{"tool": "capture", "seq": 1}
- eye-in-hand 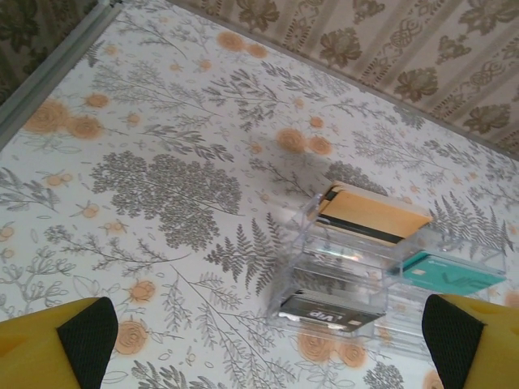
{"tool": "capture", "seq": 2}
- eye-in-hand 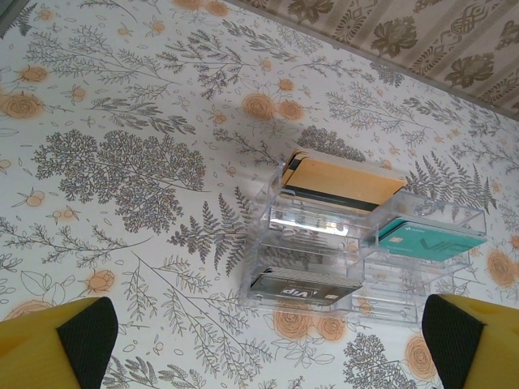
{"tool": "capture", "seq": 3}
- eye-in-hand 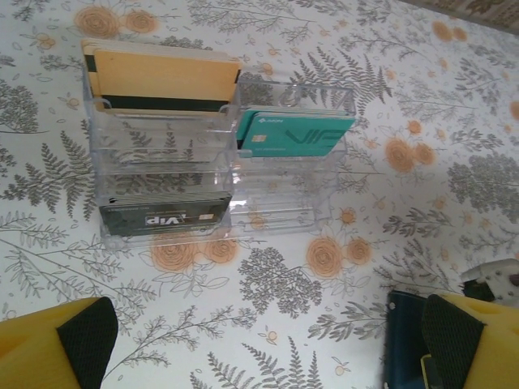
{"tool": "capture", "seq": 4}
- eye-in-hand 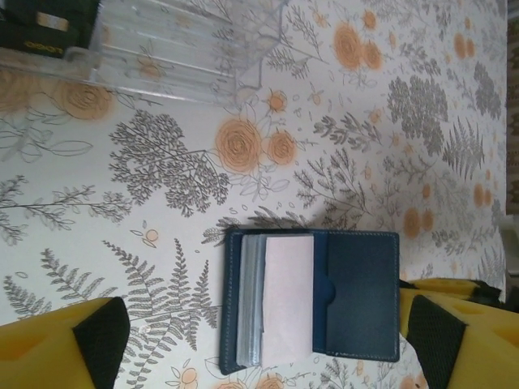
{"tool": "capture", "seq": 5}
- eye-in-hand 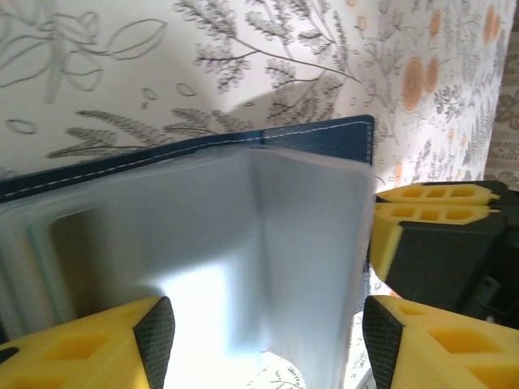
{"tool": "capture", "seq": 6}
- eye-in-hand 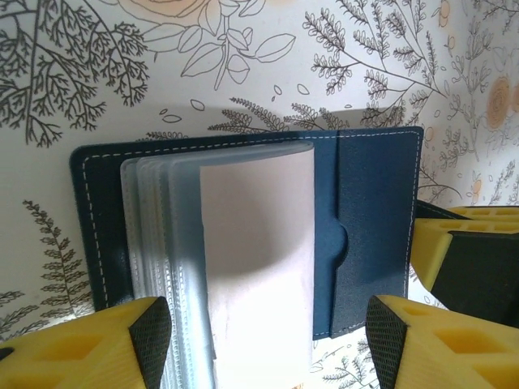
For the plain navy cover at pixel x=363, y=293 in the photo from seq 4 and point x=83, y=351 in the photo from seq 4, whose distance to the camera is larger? The plain navy cover at pixel x=363, y=293 in the photo from seq 4 lies farther out.
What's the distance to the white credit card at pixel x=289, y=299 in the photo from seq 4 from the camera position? About 23.8cm.
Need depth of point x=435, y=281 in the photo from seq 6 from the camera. Depth: 16.4cm.
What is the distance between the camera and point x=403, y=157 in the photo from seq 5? Maybe 25.3cm.
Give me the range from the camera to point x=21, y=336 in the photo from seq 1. Maybe 7.0cm.
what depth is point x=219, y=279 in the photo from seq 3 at About 27.9cm from the camera.
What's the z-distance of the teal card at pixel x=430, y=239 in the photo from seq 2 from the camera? Close to 27.6cm.
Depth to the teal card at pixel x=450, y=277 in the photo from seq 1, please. 29.8cm.
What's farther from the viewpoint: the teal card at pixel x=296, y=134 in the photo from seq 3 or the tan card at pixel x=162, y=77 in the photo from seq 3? The teal card is further.
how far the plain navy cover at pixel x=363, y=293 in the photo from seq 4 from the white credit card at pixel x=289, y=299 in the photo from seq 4 ~6.4cm
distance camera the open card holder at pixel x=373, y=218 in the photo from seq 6 Looks like 15.3cm.
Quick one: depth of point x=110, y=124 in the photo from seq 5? I'd say 9.1cm.
